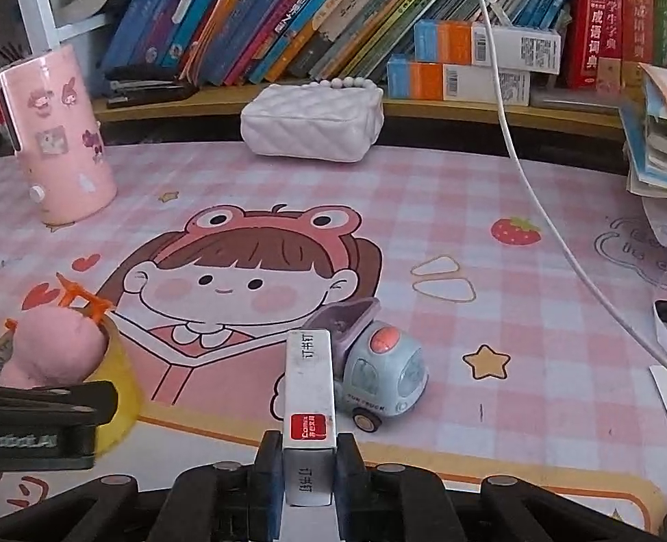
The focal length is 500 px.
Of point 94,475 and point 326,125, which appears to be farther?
point 326,125

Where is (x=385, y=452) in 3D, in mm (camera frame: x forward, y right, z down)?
(215, 23, 79)

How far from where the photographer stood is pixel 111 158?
550 millimetres

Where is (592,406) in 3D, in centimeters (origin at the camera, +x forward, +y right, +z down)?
(22.3, 12.8, 6.3)

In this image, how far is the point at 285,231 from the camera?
37.5 cm

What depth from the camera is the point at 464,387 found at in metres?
0.24

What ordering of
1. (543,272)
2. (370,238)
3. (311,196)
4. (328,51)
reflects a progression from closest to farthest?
(543,272) < (370,238) < (311,196) < (328,51)

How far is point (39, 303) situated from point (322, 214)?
0.22 metres

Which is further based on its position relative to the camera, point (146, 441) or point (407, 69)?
point (407, 69)

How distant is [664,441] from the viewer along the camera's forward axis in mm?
200

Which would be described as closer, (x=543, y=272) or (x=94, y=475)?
(x=94, y=475)

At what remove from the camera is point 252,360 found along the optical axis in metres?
0.27

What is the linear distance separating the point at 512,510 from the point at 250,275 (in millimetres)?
275

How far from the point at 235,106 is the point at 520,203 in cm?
32.7

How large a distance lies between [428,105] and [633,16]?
27.3cm

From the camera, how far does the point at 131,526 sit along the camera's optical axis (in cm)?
7.3

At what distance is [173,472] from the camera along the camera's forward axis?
213mm

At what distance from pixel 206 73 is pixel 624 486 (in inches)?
23.73

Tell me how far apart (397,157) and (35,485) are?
1.289 feet

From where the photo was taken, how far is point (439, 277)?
0.32 meters

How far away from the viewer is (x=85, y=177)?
41.9 cm

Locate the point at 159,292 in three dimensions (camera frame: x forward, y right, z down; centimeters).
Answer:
(32.7, -11.5, 1.3)

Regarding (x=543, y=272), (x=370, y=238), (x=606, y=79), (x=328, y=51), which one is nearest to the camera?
(x=543, y=272)
